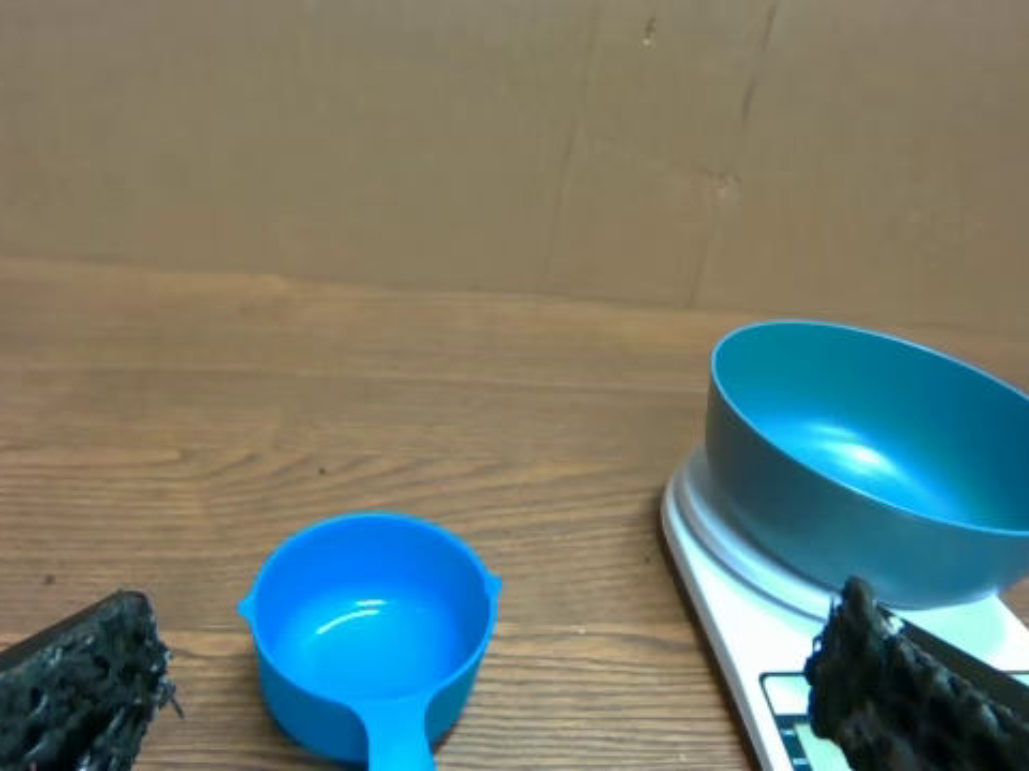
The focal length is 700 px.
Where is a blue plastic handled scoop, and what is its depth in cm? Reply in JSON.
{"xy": [369, 602], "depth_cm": 28.9}
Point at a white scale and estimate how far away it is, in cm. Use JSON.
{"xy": [762, 602], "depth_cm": 30.6}
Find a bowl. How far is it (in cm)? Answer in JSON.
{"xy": [903, 478], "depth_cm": 37.2}
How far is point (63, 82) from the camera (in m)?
0.50
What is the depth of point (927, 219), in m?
0.65
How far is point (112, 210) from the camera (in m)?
0.55
